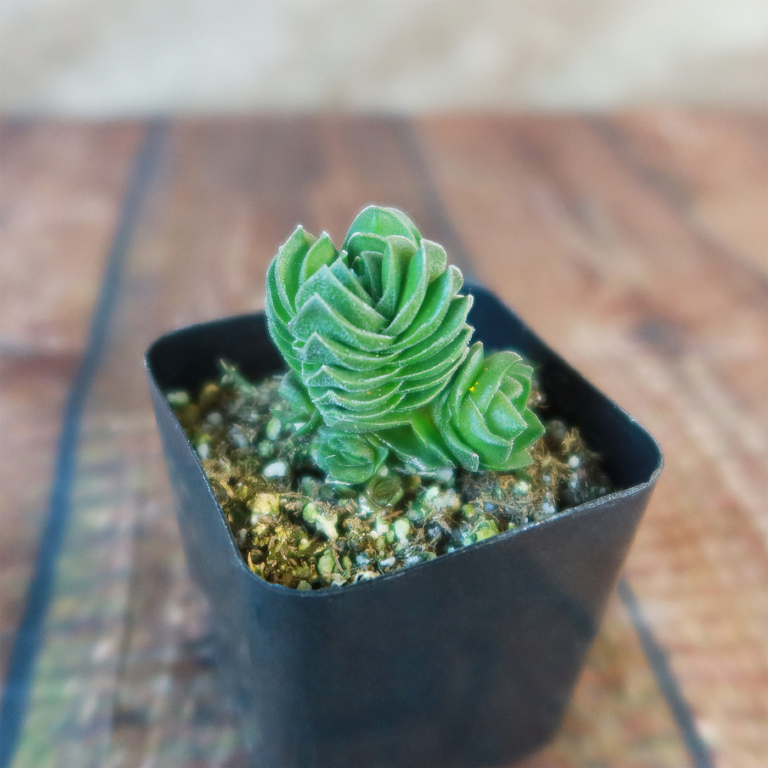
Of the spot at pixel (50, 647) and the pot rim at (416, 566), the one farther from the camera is the spot at pixel (50, 647).
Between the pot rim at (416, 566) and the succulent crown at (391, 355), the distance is 2.7 cm.
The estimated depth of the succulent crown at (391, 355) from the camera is 14.8 cm.
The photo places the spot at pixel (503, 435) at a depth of 16.0 cm.
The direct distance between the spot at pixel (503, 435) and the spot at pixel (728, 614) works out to 7.7 cm.
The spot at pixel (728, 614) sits 21.0 cm from the camera.
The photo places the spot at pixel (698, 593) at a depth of 21.4 cm.
